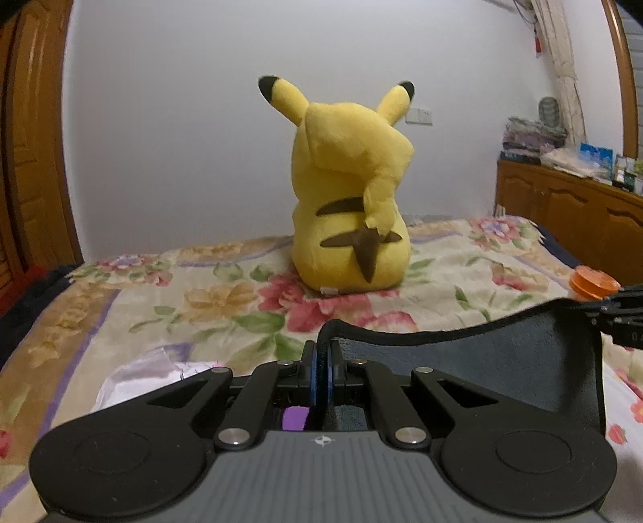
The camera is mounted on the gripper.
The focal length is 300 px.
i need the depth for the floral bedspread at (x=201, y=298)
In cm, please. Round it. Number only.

54

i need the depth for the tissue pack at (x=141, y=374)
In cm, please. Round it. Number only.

22

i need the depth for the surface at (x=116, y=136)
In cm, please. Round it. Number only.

112

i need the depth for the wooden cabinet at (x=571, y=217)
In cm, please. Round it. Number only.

107

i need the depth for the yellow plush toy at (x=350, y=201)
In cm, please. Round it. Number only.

50

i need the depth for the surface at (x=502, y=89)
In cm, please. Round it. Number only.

134

